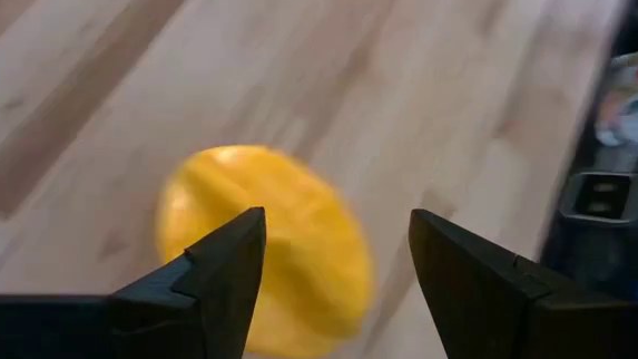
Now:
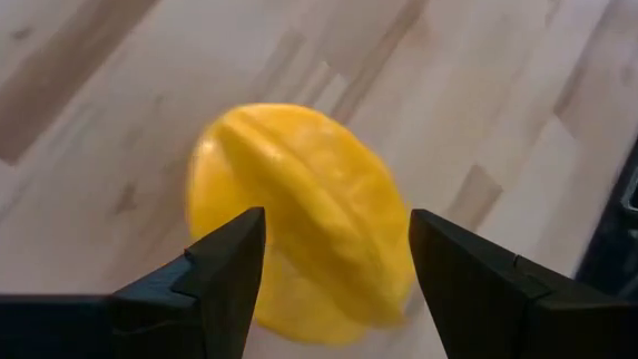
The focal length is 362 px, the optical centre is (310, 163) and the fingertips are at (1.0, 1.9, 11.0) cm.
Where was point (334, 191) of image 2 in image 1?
[294, 221]
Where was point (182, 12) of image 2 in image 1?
[157, 73]
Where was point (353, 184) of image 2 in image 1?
[312, 215]
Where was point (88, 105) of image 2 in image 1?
[75, 160]
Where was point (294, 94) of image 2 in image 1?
[260, 137]
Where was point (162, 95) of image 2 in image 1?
[140, 147]
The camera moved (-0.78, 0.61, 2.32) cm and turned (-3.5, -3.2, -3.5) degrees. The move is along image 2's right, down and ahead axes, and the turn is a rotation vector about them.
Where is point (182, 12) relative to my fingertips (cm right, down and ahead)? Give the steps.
In image 1: (157, 73)
Lens distortion: small
Corrected for the turn = (157, 73) rotated by (3.5, 3.2, 3.5) degrees = (184, 43)
Disparity in y = 43 - 12 = 31 px
Pixels from centre = 43 - 163 = -120 px
Depth = (focal length * move down - pixels from centre * move ahead) / disparity = (362 * 0.61 - (-120) * 2.32) / 31 = (220.82 - (-278.4)) / 31 = 499.22 / 31 = 16.1 cm
Right of the camera = (x - centre x) * depth / focal length = (182 - 310) * 16.1 / 362 = -5.7 cm
Down from the camera = (y - centre y) * depth / focal length = (12 - 163) * 16.1 / 362 = -6.7 cm
Offset = (right, down, depth) - fingertips = (-5.7, -6.7, 16.1) - (1.0, 1.9, 11.0) = (-6.7, -8.6, 5.1) cm
Between the fingers? no
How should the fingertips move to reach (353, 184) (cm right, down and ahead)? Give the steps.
In image 1: (312, 215)
Lens distortion: small
Corrected for the turn = (312, 215) rotated by (3.5, 3.2, 3.5) degrees = (330, 193)
Disparity in x = 330 - 353 = -23 px
Pixels from centre = 330 - 310 = 20 px
Depth = (focal length * move right - pixels from centre * move ahead) / disparity = (362 * (-0.78) - 20 * 2.32) / (-23) = (-282.36 - 46.4) / (-23) = -328.76 / (-23) = 14.3 cm
Right of the camera = (x - centre x) * depth / focal length = (353 - 310) * 14.3 / 362 = 1.7 cm
Down from the camera = (y - centre y) * depth / focal length = (184 - 163) * 14.3 / 362 = 0.8 cm
Offset = (right, down, depth) - fingertips = (1.7, 0.8, 14.3) - (1.0, 1.9, 11.0) = (0.7, -1.1, 3.3) cm
Between the fingers? no
